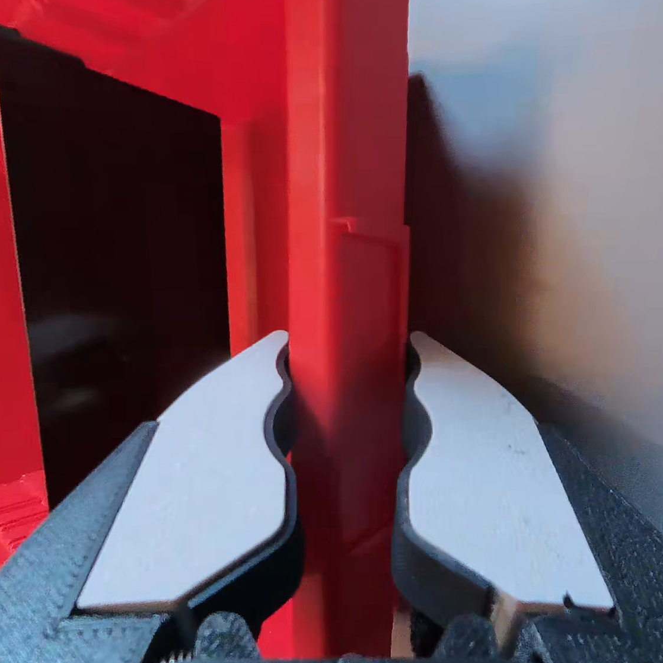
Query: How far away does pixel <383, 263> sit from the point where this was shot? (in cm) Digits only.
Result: 10.9
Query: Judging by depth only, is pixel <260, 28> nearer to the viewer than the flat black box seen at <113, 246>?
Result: Yep
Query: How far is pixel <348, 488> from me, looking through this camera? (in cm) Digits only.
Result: 10.8
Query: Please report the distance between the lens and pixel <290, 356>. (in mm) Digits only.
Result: 109
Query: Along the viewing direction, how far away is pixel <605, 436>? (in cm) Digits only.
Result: 11.2
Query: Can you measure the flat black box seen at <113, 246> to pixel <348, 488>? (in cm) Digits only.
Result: 11.6
